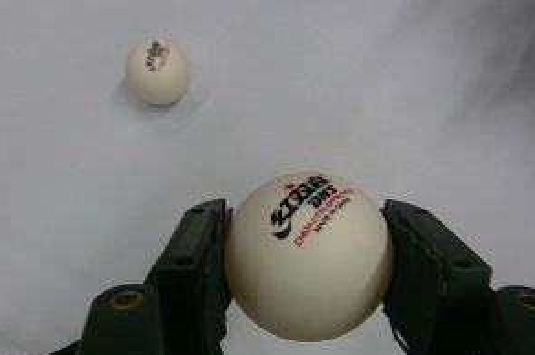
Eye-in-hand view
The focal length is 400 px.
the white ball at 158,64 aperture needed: 4 centimetres
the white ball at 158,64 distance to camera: 23 centimetres
